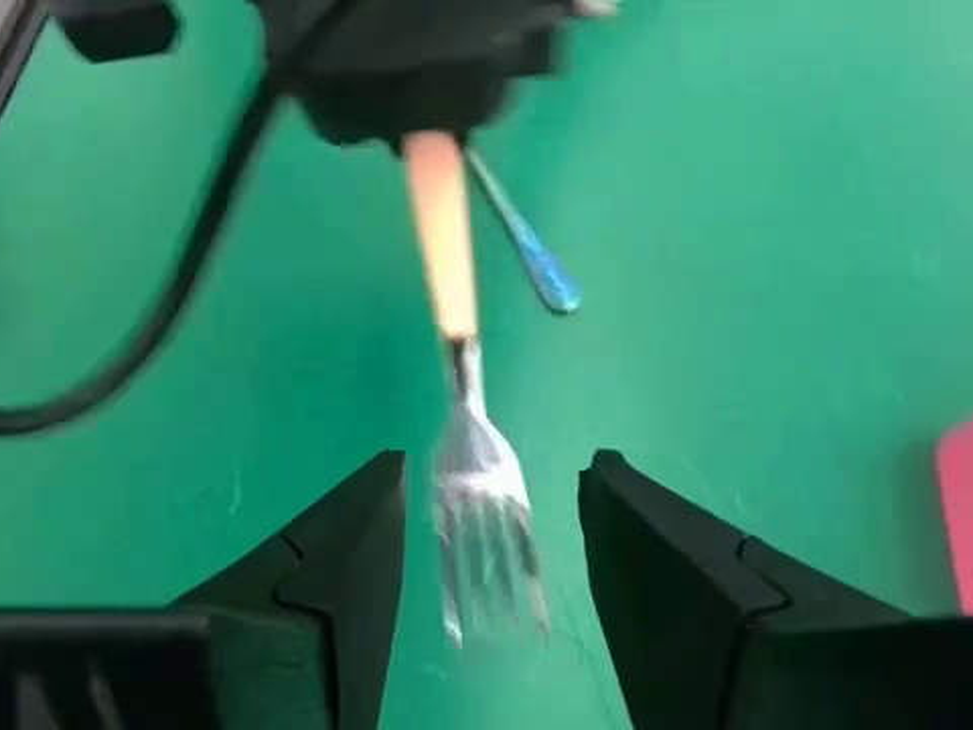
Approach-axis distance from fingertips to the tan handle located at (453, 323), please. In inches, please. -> Approximately 4.4 in.
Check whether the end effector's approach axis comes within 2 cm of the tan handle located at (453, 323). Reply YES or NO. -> YES.
